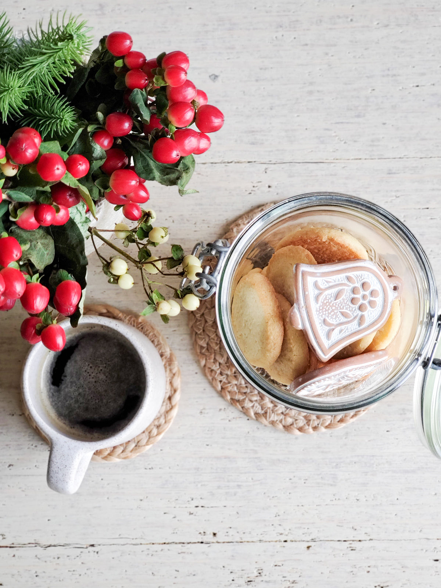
Question: What's the camera depth reading for the white ceramic mug?
Answer: 47.9 centimeters

Question: Is the white ceramic mug's width bigger than 18 centimeters?
Answer: no

Question: Which of the two, the round braided placemat at 236,382 or the metal wire clasp at 207,270, is further from the camera?
Answer: the round braided placemat

Question: How long do you think the round shortbread cookie at 257,320 is?
Answer: 5.7 centimeters

Question: Please tell me the depth of the round shortbread cookie at 257,320 as seen from the camera.
Answer: 45.7 centimeters

Question: In the real world, how long is the round braided placemat at 236,382?
Answer: 14.9 centimeters

